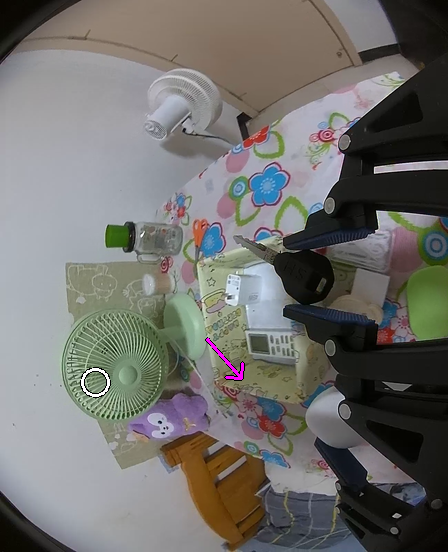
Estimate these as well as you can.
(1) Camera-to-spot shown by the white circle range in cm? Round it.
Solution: 25 cm
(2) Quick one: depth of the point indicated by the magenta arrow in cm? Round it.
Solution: 30 cm
